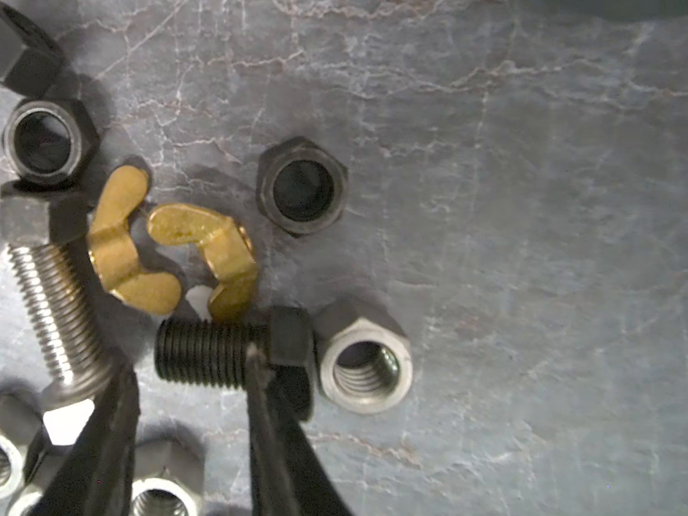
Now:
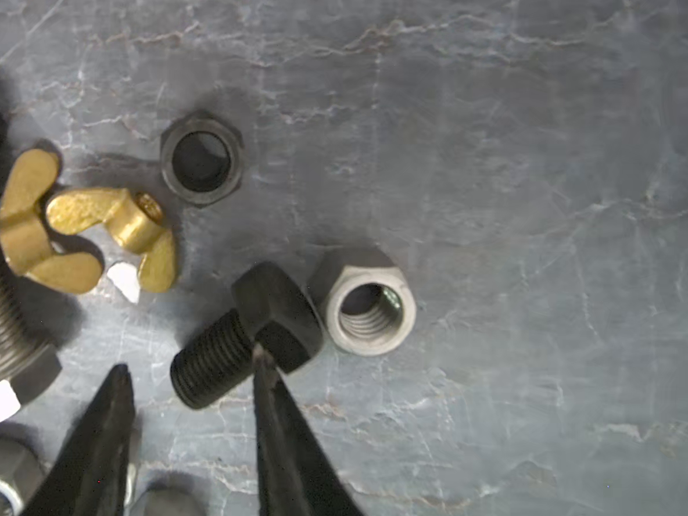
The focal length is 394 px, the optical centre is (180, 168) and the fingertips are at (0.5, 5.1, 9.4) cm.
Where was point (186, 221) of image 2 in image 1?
[272, 248]
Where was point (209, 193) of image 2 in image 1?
[308, 223]
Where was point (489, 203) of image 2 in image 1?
[591, 253]
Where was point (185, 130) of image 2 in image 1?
[289, 157]
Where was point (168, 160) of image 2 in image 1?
[269, 186]
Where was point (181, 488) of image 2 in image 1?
out of view
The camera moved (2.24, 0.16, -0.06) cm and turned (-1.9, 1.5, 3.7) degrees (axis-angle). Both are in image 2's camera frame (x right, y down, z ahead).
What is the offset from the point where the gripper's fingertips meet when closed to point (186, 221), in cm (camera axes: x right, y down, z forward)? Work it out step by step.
Same point in image 1: (272, 248)
Lens distortion: small
Corrected for the turn = (272, 248) rotated by (1.9, -1.5, -3.7) degrees = (265, 228)
Parallax in x = 265 − 186 = 79 px
Pixels from centre = 265 − 180 = 85 px
Depth = (focal length × move right − pixels from centre × move ahead) ÷ parallax = (394 × 2.24 − 85 × (-0.06)) ÷ 79 = (882.56 − (-5.1)) ÷ 79 = 887.66 ÷ 79 = 11.2 cm
Right of the camera = (x − centre x) × depth ÷ focal length = (186 − 180) × 11.2 ÷ 394 = 0.2 cm
Down from the camera = (y − centre y) × depth ÷ focal length = (221 − 168) × 11.2 ÷ 394 = 1.5 cm
Offset = (right, down, depth) − fingertips = (0.2, 1.5, 11.2) − (0.5, 5.1, 9.4) = (-0.3, -3.6, 1.8) cm
Between the fingers? no
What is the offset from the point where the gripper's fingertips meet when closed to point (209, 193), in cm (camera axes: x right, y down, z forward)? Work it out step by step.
Same point in image 1: (308, 223)
Lens distortion: small
Corrected for the turn = (308, 223) rotated by (1.9, -1.5, -3.7) degrees = (299, 201)
Parallax in x = 299 − 209 = 90 px
Pixels from centre = 299 − 180 = 119 px
Depth = (focal length × move right − pixels from centre × move ahead) ÷ parallax = (394 × 2.24 − 119 × (-0.06)) ÷ 90 = (882.56 − (-7.14)) ÷ 90 = 889.7 ÷ 90 = 9.9 cm
Right of the camera = (x − centre x) × depth ÷ focal length = (209 − 180) × 9.9 ÷ 394 = 0.7 cm
Down from the camera = (y − centre y) × depth ÷ focal length = (193 − 168) × 9.9 ÷ 394 = 0.6 cm
Offset = (right, down, depth) − fingertips = (0.7, 0.6, 9.9) − (0.5, 5.1, 9.4) = (0.2, -4.5, 0.5) cm
Between the fingers? no
